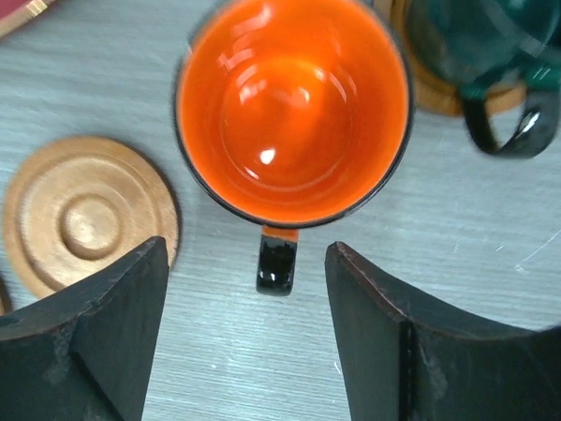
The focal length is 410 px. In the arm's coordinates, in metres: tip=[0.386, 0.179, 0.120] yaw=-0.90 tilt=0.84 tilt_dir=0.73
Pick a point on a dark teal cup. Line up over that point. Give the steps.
Dark teal cup: pixel (509, 27)
Where the gripper would land: (257, 225)
Offset right in the image ≈ 0.093 m
Offset up in the image ≈ 0.078 m
Image right, in the arm's axes = (cos(yaw), sin(yaw)) = (cos(-0.90), sin(-0.90)) = (0.622, -0.783)
Image up, in the arm's axes = (-sin(yaw), cos(yaw)) = (0.783, 0.622)
Move = offset right · image right + offset up · image up = 0.093 · (0.622, -0.783) + 0.078 · (0.783, 0.622) = (0.119, -0.024) m
New position = tip + move = (0.386, 0.179) + (0.119, -0.024) = (0.505, 0.155) m
Distance to move = √(0.119² + (-0.024)²) = 0.121 m
Lined up before the move (within 0.02 m)? 0.121 ≥ 0.02, so no
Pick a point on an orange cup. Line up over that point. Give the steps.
Orange cup: pixel (295, 102)
Where the gripper would land: (257, 225)
Offset right in the image ≈ 0.021 m
Offset up in the image ≈ 0.069 m
Image right, in the arm's axes = (cos(yaw), sin(yaw)) = (cos(-0.90), sin(-0.90)) = (0.622, -0.783)
Image up, in the arm's axes = (-sin(yaw), cos(yaw)) = (0.783, 0.622)
Move = offset right · image right + offset up · image up = 0.021 · (0.622, -0.783) + 0.069 · (0.783, 0.622) = (0.067, 0.026) m
New position = tip + move = (0.386, 0.179) + (0.067, 0.026) = (0.453, 0.205) m
Distance to move = √(0.067² + 0.026²) = 0.072 m
Lined up before the move (within 0.02 m)? 0.072 ≥ 0.02, so no
